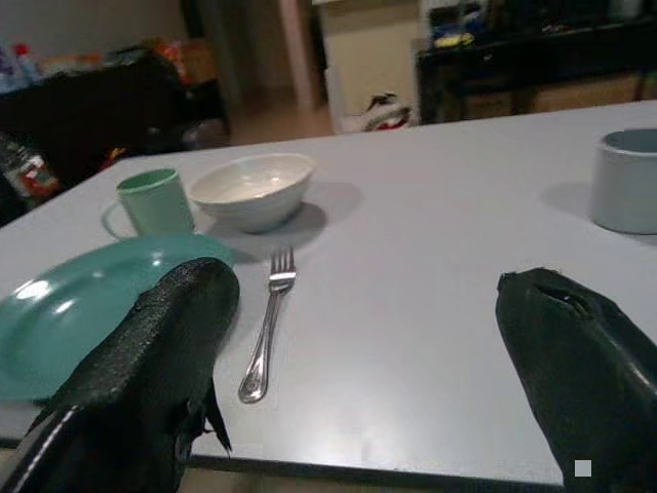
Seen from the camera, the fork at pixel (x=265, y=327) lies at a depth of 36.4 cm.
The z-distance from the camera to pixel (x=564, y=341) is 7.5 cm.
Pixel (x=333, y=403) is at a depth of 28.8 cm.
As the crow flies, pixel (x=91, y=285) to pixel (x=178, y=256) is 9.6 cm.
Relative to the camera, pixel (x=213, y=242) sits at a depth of 44.5 cm.
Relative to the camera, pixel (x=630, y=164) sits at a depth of 35.7 cm.
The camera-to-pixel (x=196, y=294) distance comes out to 8.1 cm.
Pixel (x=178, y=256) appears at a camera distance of 45.7 cm.
